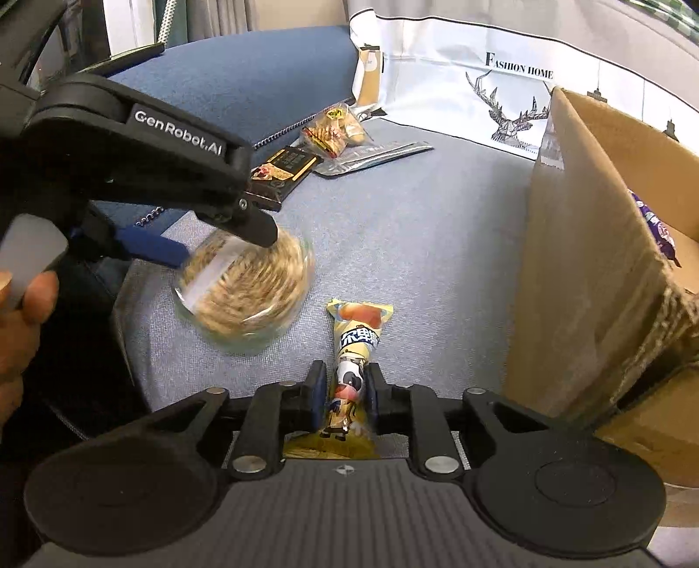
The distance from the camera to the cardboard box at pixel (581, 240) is 4.2 inches.
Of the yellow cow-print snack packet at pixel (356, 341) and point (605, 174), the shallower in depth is point (605, 174).
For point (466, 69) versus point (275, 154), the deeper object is point (466, 69).
